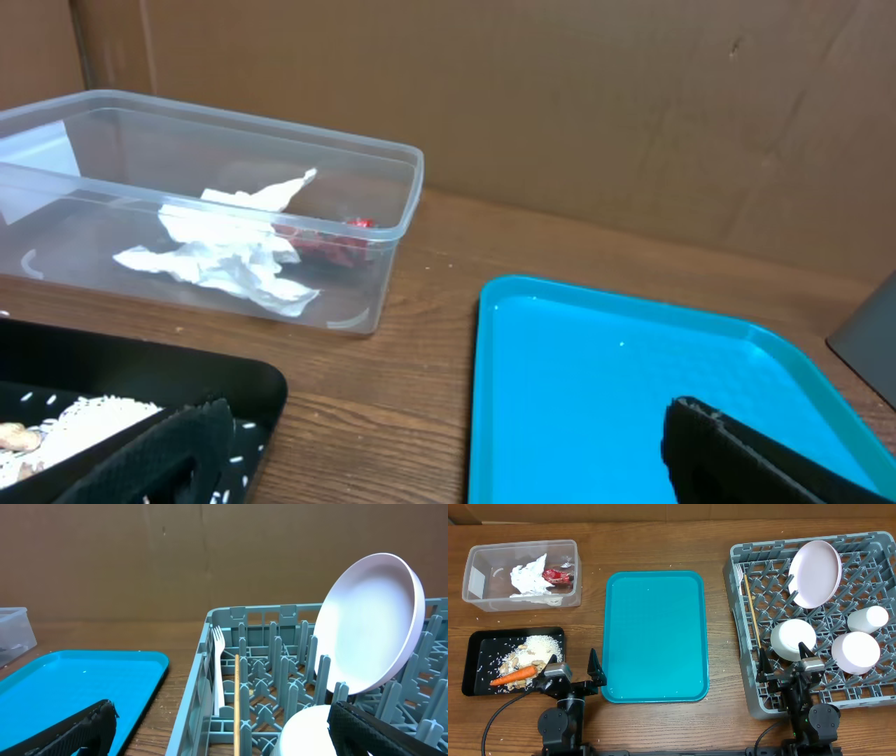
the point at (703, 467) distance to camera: 8 cm.
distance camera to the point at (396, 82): 55 cm.
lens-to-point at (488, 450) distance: 28 cm.
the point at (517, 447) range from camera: 29 cm.
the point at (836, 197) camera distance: 57 cm.
